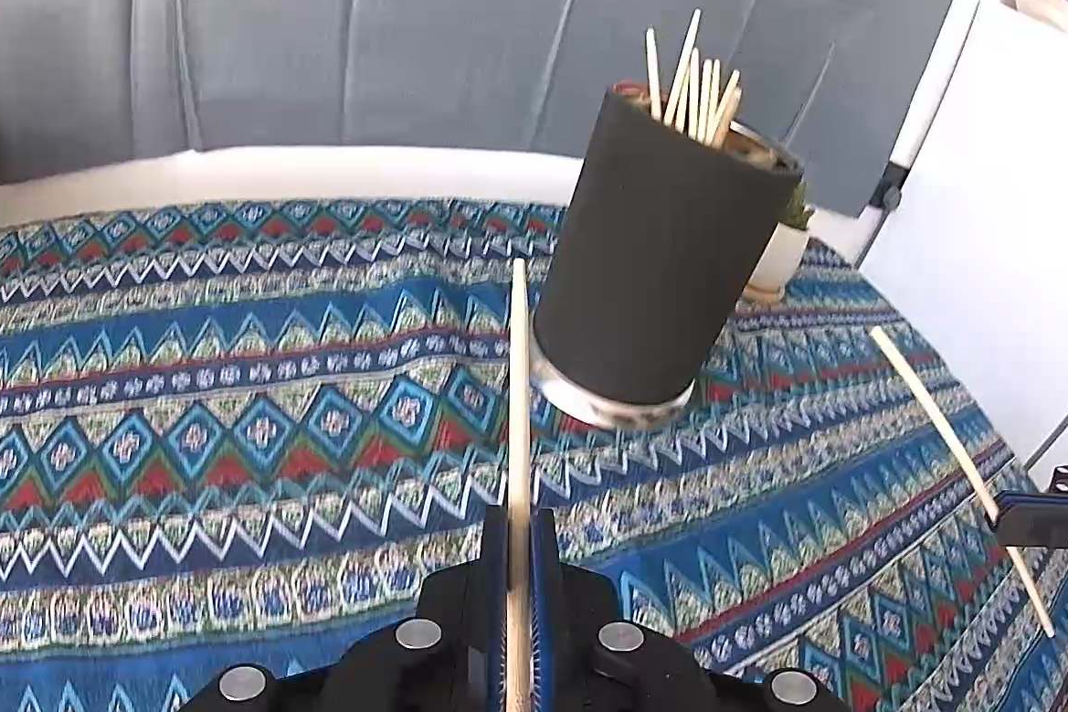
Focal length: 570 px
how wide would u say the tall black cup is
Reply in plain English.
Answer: Measured across, the tall black cup comes to 0.099 m.
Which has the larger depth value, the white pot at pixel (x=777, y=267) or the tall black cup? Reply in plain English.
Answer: Comparing the tall black cup and the white pot at pixel (x=777, y=267), the more distant object is the white pot.
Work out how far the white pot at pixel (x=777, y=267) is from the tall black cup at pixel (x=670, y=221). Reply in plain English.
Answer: The real-world distance between the white pot at pixel (x=777, y=267) and the tall black cup at pixel (x=670, y=221) is approximately 0.269 m.
